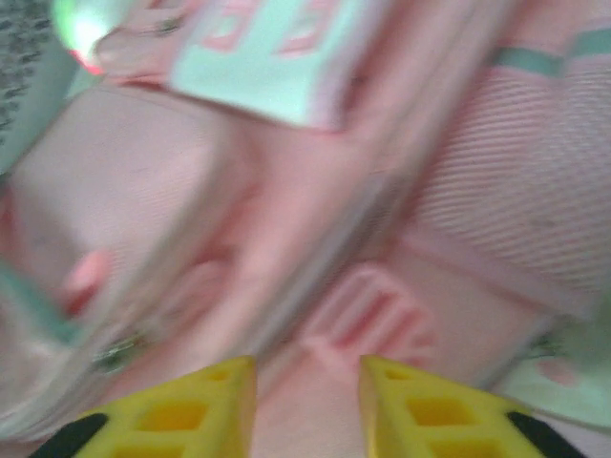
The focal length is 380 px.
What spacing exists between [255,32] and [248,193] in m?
0.076

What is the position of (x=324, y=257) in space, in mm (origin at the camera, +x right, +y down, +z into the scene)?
(6, 8, 124)

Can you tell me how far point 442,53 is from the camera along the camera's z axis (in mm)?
128

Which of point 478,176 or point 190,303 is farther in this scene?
point 190,303

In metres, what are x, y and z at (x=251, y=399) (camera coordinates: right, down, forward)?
(-0.014, 0.042, 0.093)

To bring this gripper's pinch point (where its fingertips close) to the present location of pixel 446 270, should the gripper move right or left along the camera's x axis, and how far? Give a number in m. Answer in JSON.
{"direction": "right", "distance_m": 0.045}

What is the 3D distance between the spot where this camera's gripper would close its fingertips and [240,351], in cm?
4.1

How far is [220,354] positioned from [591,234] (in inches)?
4.76

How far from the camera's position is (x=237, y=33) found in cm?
17.3

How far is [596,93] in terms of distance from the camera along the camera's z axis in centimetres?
11.2

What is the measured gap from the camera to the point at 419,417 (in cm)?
6.8

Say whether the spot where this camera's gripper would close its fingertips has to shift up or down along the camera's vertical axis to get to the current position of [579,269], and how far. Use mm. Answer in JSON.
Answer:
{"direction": "up", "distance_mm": 25}

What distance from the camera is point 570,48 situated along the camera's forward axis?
0.394 feet

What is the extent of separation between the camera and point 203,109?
171mm

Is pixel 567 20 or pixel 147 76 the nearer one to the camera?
pixel 567 20

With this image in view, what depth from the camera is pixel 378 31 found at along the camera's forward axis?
0.439 ft

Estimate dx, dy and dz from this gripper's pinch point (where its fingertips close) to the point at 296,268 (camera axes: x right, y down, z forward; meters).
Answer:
(-0.004, -0.024, 0.032)

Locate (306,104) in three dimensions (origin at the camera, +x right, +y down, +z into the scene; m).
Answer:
(0.000, -0.046, 0.135)

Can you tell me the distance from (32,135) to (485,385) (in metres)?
0.739

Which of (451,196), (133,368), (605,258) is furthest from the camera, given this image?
(133,368)

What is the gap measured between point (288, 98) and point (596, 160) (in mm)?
101

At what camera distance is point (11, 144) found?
59.6cm

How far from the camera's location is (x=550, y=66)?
120 mm

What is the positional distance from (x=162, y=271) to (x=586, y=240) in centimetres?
14.2

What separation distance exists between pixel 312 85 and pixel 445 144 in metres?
0.051

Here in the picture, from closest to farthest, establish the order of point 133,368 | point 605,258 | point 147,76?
point 605,258, point 133,368, point 147,76

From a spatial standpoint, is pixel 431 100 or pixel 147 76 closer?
pixel 431 100
